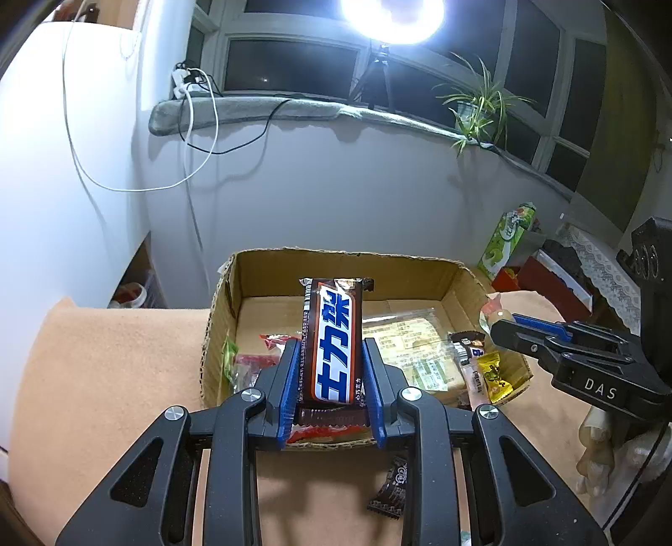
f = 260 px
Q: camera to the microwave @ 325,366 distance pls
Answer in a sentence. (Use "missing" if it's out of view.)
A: missing
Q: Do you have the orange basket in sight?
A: nope
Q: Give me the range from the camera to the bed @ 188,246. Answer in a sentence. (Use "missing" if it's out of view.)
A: missing
